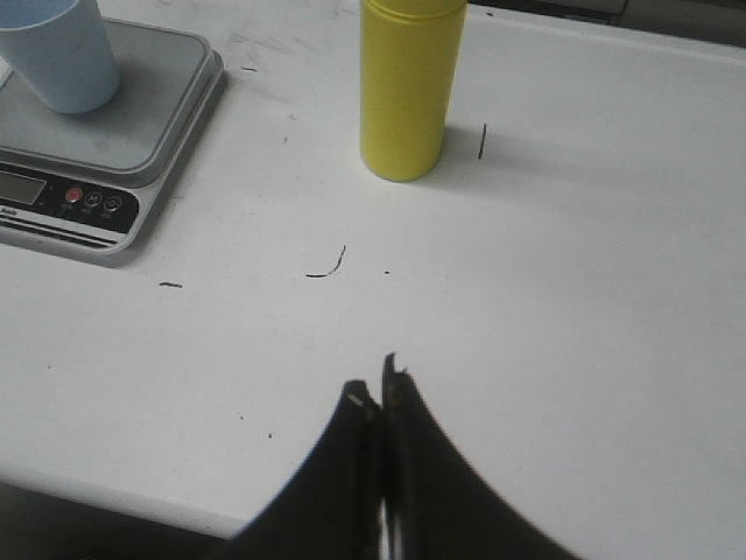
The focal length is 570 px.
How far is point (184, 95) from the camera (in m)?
0.439
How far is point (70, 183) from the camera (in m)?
0.412
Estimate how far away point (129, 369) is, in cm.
36.4
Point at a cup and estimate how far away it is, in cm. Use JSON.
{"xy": [55, 46], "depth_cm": 36.3}
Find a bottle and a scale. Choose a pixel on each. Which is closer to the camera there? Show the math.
Bottle: pixel (410, 37), depth ≈ 33.0 cm
Scale: pixel (84, 177), depth ≈ 42.0 cm
Depths: 33.0 < 42.0
Closer to the camera: bottle
